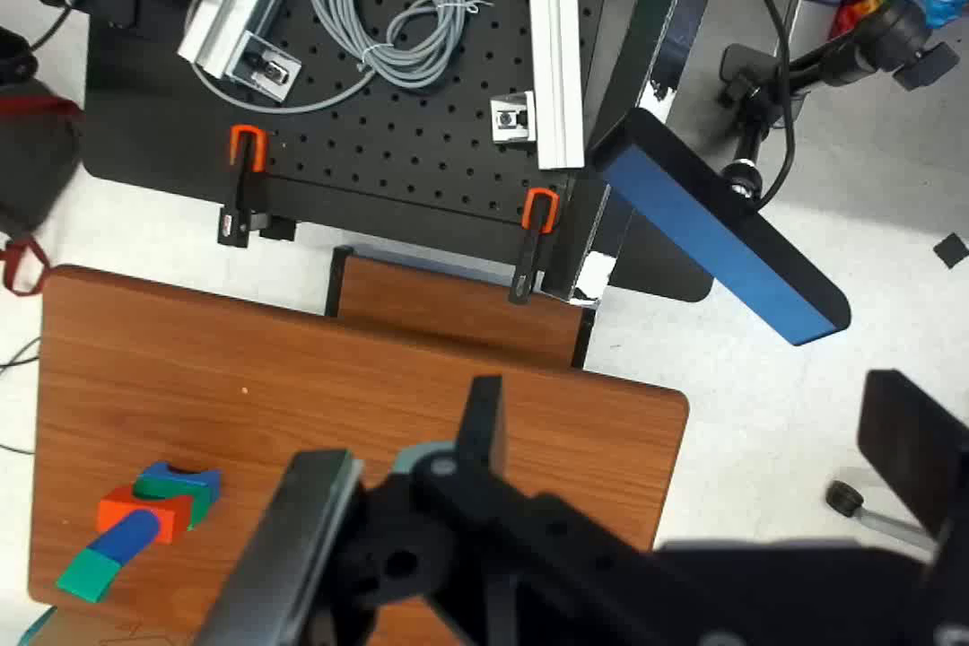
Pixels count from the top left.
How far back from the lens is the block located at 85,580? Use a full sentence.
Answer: From the lens, the block located at 85,580 is about 49 centimetres away.
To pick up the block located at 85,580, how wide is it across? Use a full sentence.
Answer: The breadth of the block located at 85,580 is about 3 centimetres.
